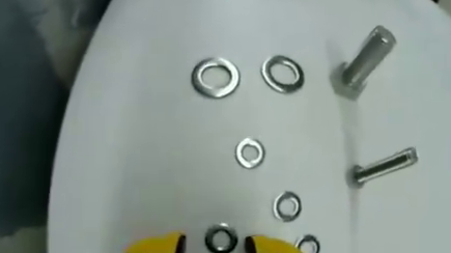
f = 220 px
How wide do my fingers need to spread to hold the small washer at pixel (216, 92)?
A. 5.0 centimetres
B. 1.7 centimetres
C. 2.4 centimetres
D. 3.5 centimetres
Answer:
D
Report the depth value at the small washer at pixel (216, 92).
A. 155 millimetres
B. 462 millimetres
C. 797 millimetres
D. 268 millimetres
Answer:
A
